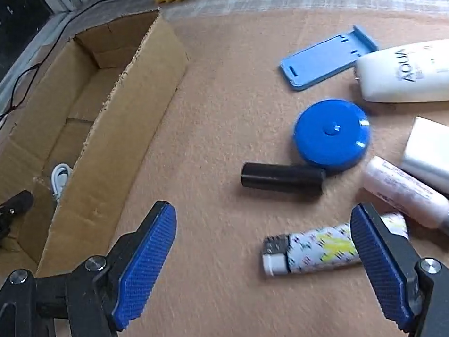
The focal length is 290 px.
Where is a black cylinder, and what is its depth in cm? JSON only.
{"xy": [282, 179], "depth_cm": 17.2}
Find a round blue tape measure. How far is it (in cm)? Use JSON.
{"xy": [332, 139], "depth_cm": 17.7}
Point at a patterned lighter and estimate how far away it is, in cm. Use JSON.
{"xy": [311, 254], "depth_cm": 14.5}
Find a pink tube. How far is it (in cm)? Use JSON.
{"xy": [407, 195], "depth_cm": 13.9}
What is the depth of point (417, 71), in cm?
17.0
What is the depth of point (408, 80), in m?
0.172
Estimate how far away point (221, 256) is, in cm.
16.9
